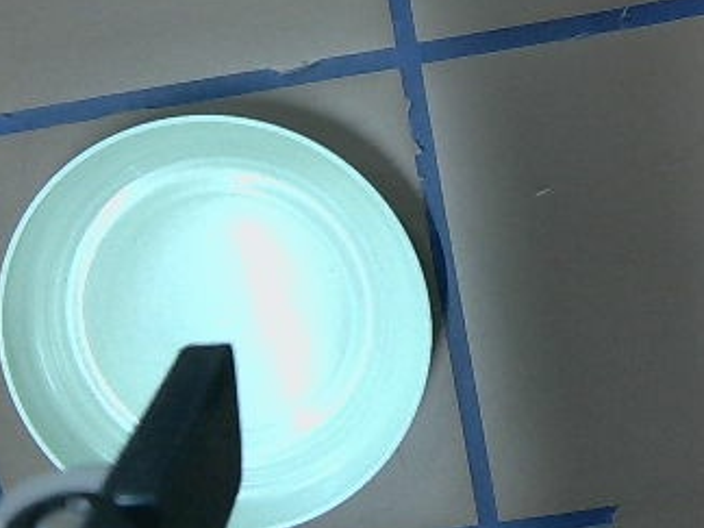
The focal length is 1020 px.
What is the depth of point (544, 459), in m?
0.494
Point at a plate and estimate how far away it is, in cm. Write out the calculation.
Pixel: (214, 320)
Endpoints: (13, 230), (419, 402)
Size in pixels = √((419 − 13)² + (402 − 230)²) = 441 px
Physical size ≈ 19.8 cm
Depth = focal length × physical size ÷ size in pixels = 1020 × 19.8 ÷ 441 = 45.8 cm
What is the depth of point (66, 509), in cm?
10.1
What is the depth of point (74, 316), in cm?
47.7
